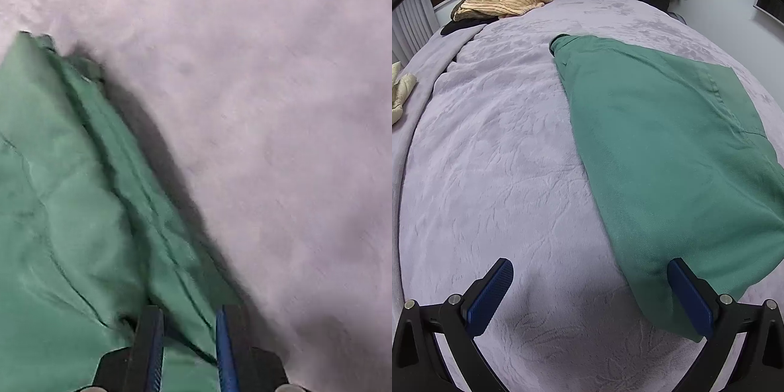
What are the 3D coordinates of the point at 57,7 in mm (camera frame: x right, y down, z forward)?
(-131, -183, 347)

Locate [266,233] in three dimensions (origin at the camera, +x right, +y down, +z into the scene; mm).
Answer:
(31, 17, 180)

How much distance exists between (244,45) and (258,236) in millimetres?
99

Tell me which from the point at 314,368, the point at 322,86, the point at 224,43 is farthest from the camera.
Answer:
the point at 224,43

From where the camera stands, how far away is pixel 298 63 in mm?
181

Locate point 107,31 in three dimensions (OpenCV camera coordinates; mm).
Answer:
(-66, -125, 286)

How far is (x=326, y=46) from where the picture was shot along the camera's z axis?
0.173m

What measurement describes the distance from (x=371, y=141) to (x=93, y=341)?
173 mm

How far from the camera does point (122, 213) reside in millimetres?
198

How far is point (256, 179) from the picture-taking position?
0.618 ft

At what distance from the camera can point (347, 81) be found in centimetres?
16.4

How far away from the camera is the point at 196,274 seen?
17.8 cm

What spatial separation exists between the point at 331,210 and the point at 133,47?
176 millimetres

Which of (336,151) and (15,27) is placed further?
(15,27)

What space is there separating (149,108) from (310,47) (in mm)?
107

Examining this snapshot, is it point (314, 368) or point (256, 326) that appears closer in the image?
point (314, 368)

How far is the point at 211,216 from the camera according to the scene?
202 mm

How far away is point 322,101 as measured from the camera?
6.73 inches

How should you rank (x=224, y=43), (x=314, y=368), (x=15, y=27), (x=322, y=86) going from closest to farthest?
(x=314, y=368) < (x=322, y=86) < (x=224, y=43) < (x=15, y=27)

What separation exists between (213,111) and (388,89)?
0.304 feet

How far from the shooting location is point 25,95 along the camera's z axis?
250 mm
